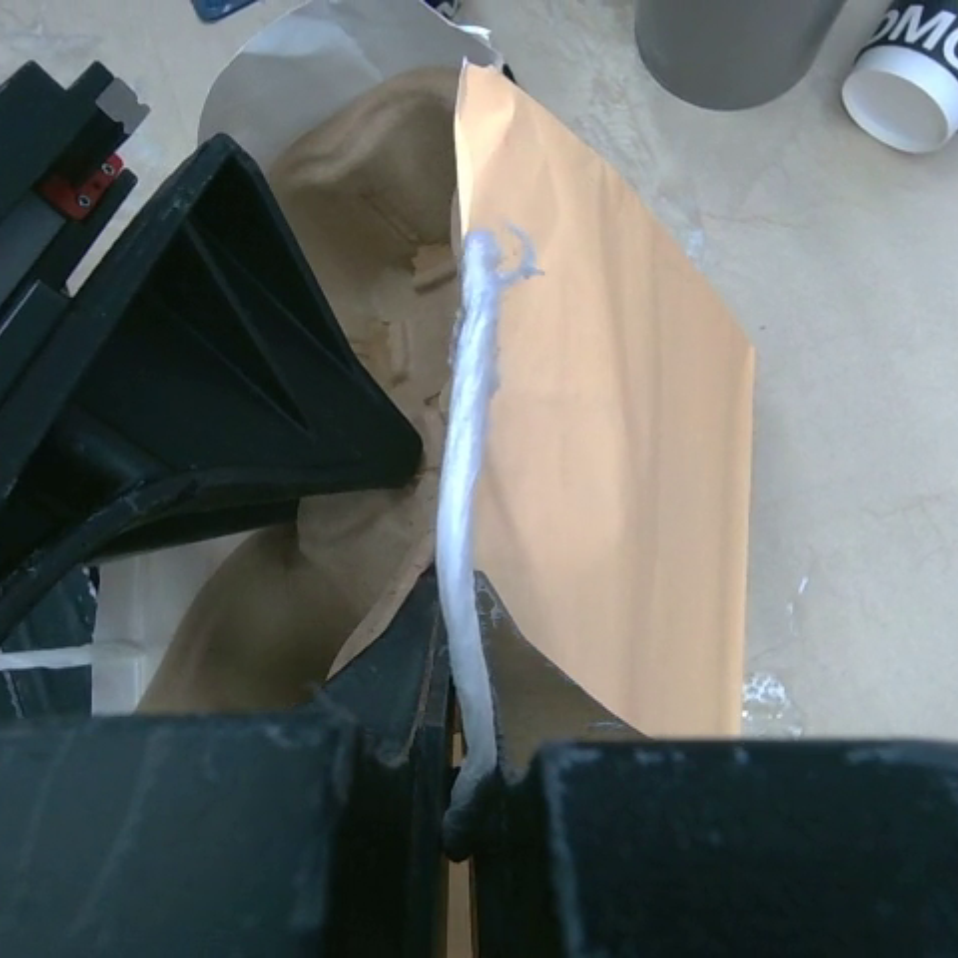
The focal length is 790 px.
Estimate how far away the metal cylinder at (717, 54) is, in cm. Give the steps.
Physical size ≈ 9.1 cm
Endpoints: (641, 54), (815, 54)
Size in the image = 815 − 641 = 174 px
Depth = focal length × physical size ÷ size in the image = 790 × 9.1 ÷ 174 = 41.3 cm
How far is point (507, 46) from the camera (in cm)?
45.4
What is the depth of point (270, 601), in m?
0.202
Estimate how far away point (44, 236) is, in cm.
11.6
